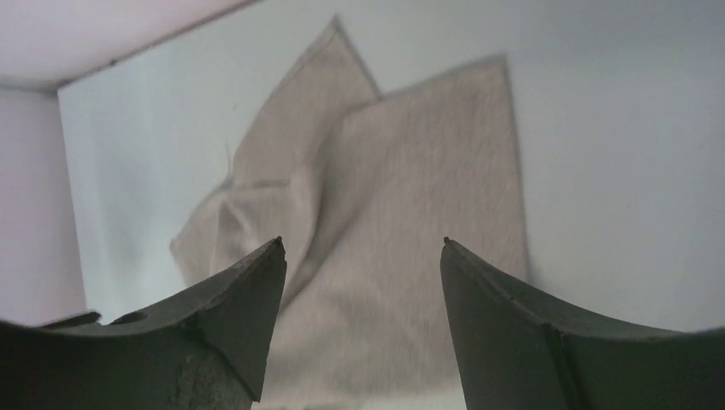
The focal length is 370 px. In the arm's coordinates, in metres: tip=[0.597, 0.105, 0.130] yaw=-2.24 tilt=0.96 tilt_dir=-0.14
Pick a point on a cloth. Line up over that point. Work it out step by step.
Cloth: at (401, 179)
Where the gripper would land: (463, 216)
Gap right in the picture ≈ -0.046 m
Gap up in the picture ≈ 0.022 m
Picture right, in the arm's axes = (cos(yaw), sin(yaw)) = (cos(-2.24), sin(-2.24)) = (-0.620, -0.784)
Picture up, in the arm's axes = (-sin(yaw), cos(yaw)) = (0.784, -0.620)
Move = gap right × picture right + gap up × picture up = -0.046 × (-0.620, -0.784) + 0.022 × (0.784, -0.620) = (0.046, 0.022) m
New position = tip + move = (0.597, 0.105) + (0.046, 0.022) = (0.643, 0.127) m
Length of the move = √(0.046² + 0.022²) = 0.051 m
Already lined up (within 0.02 m)? 0.051 ≥ 0.02, so no
